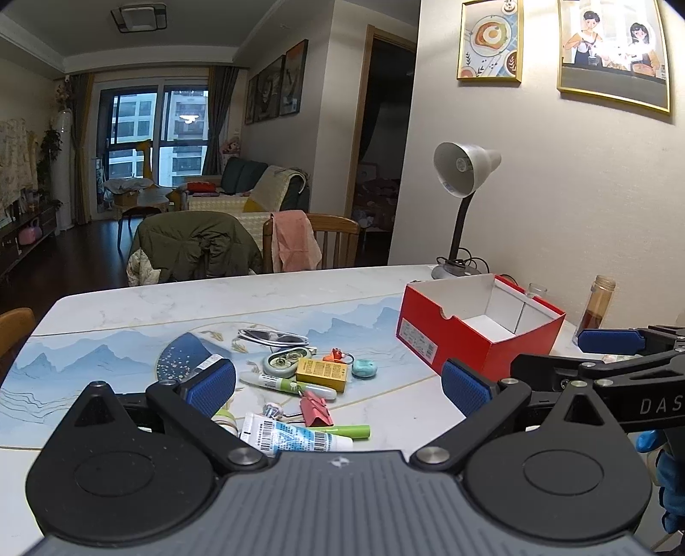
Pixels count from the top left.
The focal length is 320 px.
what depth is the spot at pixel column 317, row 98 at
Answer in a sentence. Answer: Its depth is about 2.14 m.
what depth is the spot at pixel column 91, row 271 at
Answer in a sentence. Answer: Its depth is about 2.36 m.
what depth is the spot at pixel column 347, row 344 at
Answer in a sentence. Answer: Its depth is about 0.58 m.
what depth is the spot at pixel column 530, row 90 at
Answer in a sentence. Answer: Its depth is about 0.79 m.
